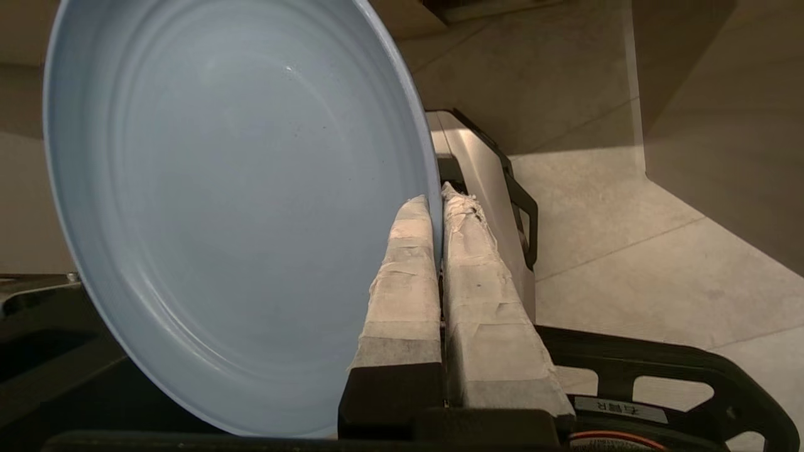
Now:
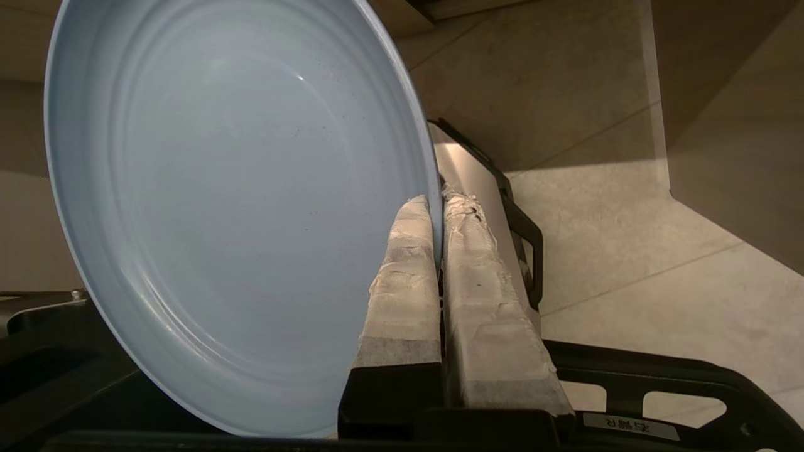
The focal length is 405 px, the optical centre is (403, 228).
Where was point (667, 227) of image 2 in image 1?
[643, 204]
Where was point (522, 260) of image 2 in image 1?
[520, 230]
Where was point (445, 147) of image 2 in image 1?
[457, 132]
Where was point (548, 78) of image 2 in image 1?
[545, 75]
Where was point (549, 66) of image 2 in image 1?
[546, 64]
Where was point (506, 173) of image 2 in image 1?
[508, 156]
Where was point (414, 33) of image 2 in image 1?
[429, 33]
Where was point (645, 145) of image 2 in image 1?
[625, 134]
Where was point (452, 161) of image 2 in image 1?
[464, 144]
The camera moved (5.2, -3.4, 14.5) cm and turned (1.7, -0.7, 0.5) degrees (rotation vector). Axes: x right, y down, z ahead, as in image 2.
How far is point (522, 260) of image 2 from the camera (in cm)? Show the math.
Match in image 1: (520, 230)
Lens distortion: small
Without the rotation = (520, 230) rotated by (-1.7, 0.7, -0.5) degrees = (526, 241)
Parallax in y = 241 - 260 = -19 px
Pixels from centre = 241 - 228 = 13 px
Depth = (focal length * move down - pixels from centre * move ahead) / parallax = (405 * (-3.4) - 13 * 14.5) / (-19) = (-1377 - 188.5) / (-19) = -1565.5 / (-19) = 82.4 cm
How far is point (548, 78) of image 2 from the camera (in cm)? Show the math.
Match in image 1: (545, 75)
Lens distortion: small
Without the rotation = (545, 75) rotated by (-1.7, 0.7, -0.5) degrees = (548, 87)
Parallax in y = 87 - 78 = 9 px, too small to triangulate
Estimated depth ≈ 84.8 cm
